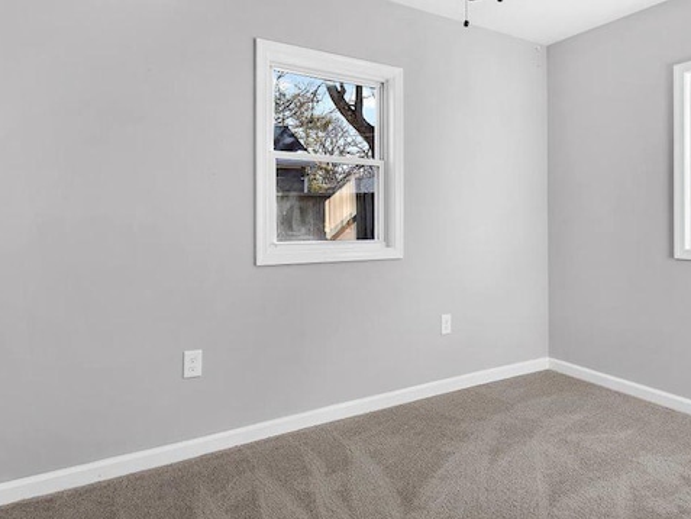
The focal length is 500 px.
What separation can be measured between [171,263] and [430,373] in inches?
69.1

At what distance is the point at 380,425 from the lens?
2779mm

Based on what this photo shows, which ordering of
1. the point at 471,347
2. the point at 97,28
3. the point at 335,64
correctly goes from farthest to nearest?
the point at 471,347 → the point at 335,64 → the point at 97,28

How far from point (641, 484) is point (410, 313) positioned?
4.83ft

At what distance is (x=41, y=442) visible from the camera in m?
2.18

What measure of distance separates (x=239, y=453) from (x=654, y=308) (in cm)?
257

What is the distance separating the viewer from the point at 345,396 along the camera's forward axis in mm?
2909

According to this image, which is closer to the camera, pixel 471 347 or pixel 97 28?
pixel 97 28

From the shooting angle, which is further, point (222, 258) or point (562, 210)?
point (562, 210)

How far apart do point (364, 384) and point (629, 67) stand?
2.62m

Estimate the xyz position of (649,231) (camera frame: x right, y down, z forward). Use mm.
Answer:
(1921, -178, 2998)

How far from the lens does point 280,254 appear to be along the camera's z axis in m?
2.67

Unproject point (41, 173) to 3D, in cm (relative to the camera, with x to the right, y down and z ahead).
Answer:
(-124, -36, 211)

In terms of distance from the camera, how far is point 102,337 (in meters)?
2.27

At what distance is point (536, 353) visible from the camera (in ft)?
12.1

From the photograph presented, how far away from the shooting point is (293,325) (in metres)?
2.72

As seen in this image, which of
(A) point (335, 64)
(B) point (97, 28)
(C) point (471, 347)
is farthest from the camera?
(C) point (471, 347)

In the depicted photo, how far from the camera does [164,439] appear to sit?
7.98 feet

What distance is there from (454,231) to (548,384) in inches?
48.9

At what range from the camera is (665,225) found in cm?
291

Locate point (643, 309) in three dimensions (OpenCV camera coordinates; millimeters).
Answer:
(1905, 318, 3061)

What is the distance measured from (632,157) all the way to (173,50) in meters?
2.77
